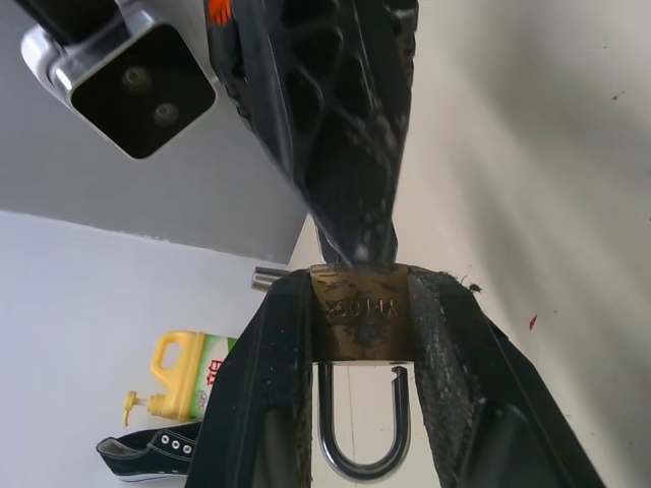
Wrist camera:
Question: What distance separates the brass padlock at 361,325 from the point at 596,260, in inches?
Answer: 4.2in

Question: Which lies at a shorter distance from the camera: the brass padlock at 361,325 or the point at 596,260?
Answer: the brass padlock at 361,325

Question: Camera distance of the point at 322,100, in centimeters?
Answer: 7.4cm

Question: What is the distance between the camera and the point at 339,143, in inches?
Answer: 3.0in

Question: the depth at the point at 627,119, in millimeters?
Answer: 140mm

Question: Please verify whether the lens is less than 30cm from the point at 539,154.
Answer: yes

